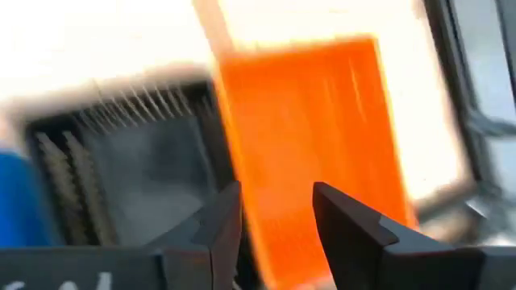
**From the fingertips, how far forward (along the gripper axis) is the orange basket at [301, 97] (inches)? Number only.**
5.6

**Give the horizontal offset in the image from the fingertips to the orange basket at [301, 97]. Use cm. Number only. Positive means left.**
-3.0

